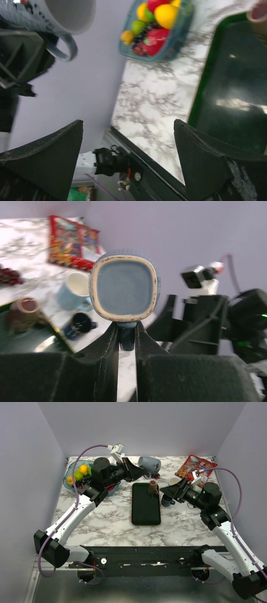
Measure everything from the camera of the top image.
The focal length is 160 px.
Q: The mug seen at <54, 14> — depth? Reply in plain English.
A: The mug seen at <54, 14> sits about 14cm away.
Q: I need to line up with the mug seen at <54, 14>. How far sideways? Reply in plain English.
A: 6cm to the left.
